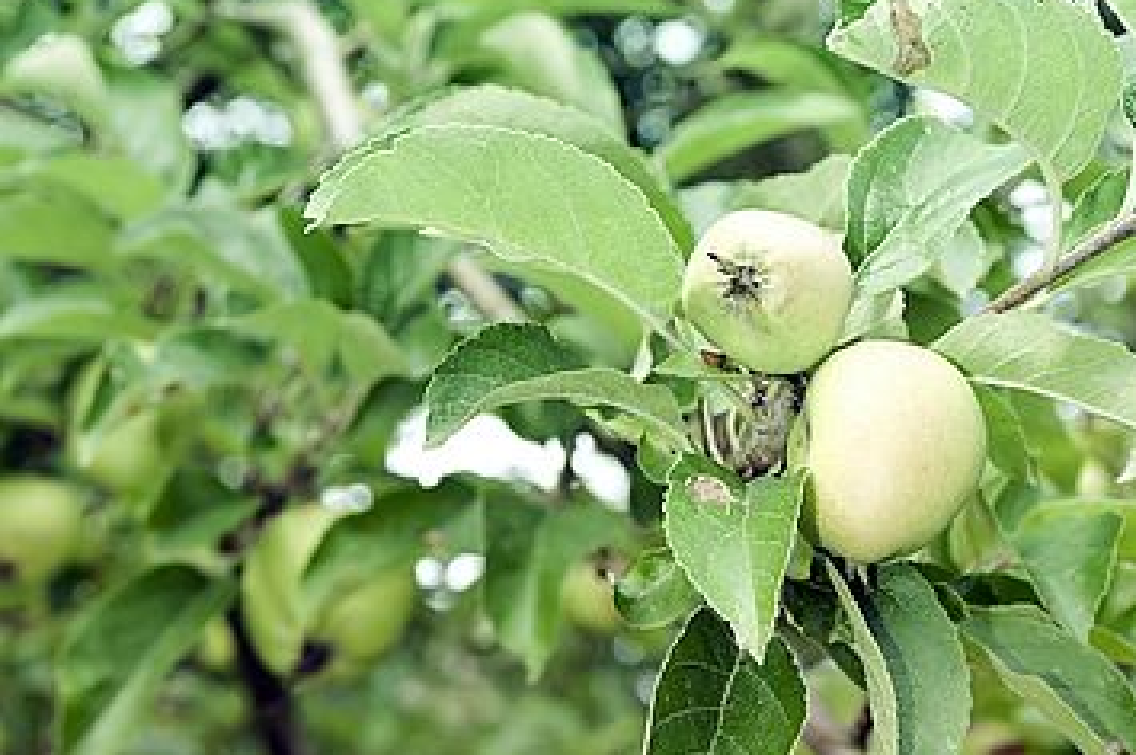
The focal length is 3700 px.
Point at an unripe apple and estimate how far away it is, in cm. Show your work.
Position in the image: (888, 449)
Edge pixels: (862, 561), (910, 343)
Size in pixels = √((910 - 862)² + (561 - 343)²) = 223 px
Actual size ≈ 4.9 cm
Depth = focal length × actual size / size in pixels = 3700 × 4.9 / 223 = 81.3 cm
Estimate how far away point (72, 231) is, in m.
1.22
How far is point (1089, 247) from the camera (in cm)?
84.2
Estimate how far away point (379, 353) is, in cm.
113.1
